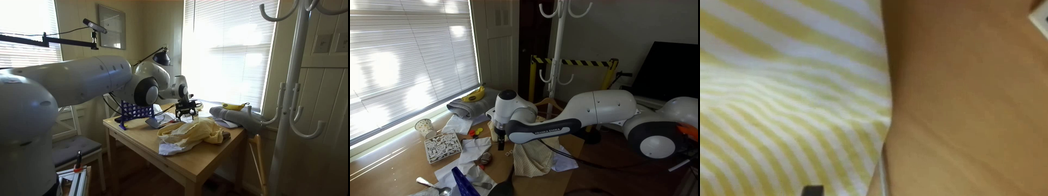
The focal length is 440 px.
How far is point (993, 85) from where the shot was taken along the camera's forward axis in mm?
185

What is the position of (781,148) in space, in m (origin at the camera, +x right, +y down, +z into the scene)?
(-0.040, 0.022, 0.188)

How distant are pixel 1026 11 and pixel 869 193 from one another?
0.108 metres

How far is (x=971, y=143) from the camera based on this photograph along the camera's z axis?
0.196m

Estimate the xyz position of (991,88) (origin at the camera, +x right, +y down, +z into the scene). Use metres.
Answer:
(0.049, -0.004, 0.186)

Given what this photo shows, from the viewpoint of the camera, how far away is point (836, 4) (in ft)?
0.376

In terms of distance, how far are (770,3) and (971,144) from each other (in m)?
0.121

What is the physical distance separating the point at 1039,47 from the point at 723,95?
4.78 inches

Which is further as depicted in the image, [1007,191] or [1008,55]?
[1007,191]

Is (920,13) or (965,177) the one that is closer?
(920,13)

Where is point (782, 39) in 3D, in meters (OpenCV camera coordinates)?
(-0.022, -0.014, 0.109)

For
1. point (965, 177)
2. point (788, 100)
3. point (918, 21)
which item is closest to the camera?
point (788, 100)

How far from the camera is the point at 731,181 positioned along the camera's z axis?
190 mm

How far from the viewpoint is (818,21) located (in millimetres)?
113

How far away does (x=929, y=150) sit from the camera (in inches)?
7.91

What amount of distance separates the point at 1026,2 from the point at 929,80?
0.155ft

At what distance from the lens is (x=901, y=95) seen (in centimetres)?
19.4

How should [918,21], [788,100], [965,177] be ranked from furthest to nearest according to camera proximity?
[965,177]
[918,21]
[788,100]

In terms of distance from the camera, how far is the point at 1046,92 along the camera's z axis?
182 mm

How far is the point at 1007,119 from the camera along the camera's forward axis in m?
0.189

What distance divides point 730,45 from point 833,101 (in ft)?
0.207

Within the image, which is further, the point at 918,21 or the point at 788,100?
the point at 918,21
